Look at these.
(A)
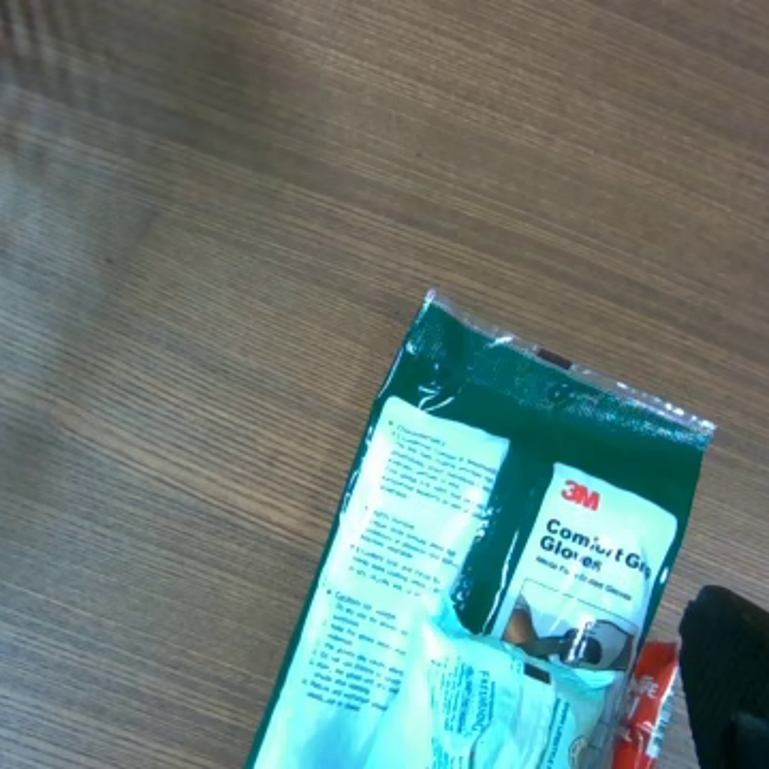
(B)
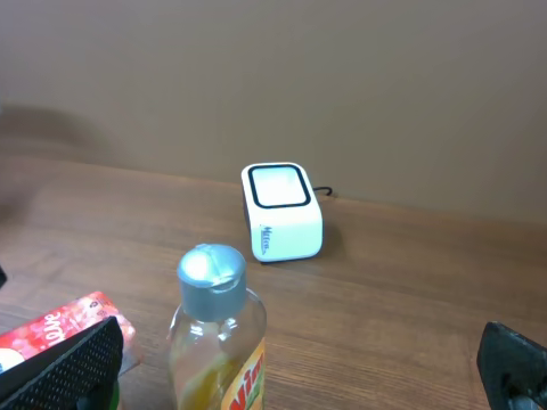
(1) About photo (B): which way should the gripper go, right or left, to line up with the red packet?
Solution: left
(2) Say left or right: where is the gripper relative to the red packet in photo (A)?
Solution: left
